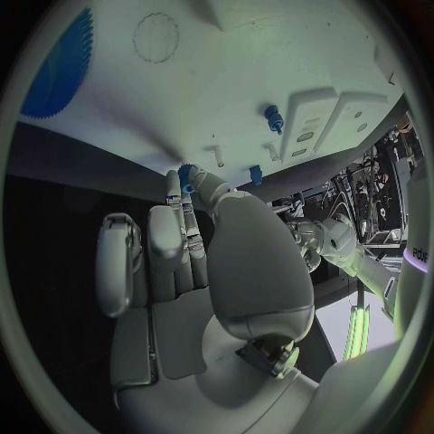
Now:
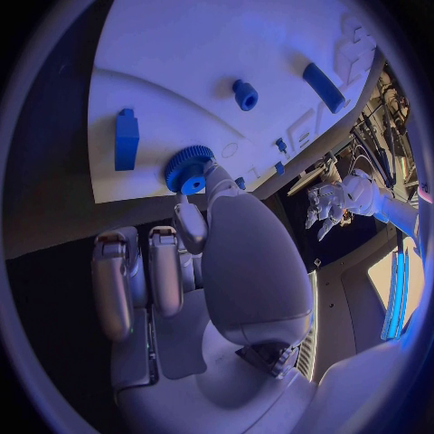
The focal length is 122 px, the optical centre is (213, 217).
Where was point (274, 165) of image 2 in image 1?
[249, 168]
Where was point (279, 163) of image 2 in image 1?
[257, 167]
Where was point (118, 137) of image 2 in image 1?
moved
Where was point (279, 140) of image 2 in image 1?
[273, 110]
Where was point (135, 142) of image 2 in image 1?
moved
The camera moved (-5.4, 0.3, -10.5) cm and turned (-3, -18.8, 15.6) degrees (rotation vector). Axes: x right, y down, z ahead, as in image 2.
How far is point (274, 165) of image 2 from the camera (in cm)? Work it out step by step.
Match in image 1: (249, 168)
Lens distortion: too large to triangulate
Depth by eye ≈ 27.2 cm
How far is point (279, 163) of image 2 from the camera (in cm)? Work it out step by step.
Match in image 1: (257, 167)
Lens distortion: too large to triangulate
Depth by eye ≈ 26.0 cm
